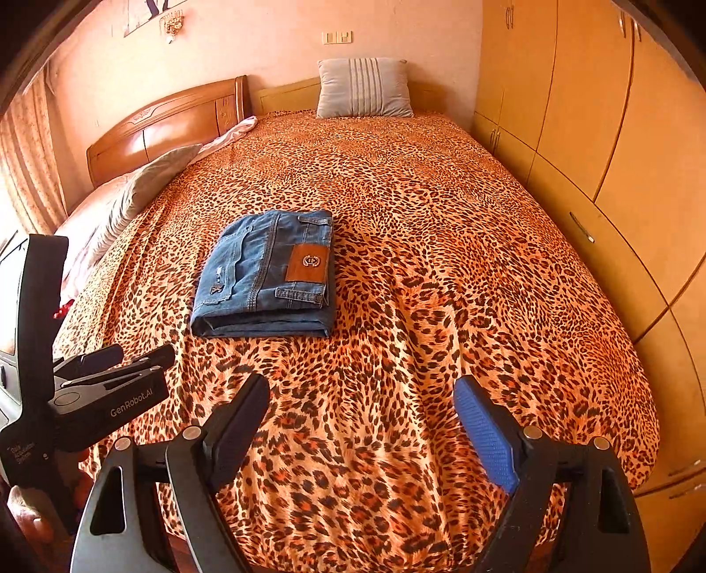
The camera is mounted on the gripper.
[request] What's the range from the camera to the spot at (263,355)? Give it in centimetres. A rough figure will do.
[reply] The depth is 31 centimetres.
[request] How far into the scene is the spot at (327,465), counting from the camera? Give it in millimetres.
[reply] It's roughly 230 millimetres from the lens.
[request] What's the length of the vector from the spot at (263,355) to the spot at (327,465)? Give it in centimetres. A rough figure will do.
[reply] Just about 15 centimetres.
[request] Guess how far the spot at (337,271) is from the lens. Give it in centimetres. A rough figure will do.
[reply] 40 centimetres from the camera.
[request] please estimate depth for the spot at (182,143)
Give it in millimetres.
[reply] 1386 millimetres, roughly.
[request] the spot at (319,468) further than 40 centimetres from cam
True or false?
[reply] false
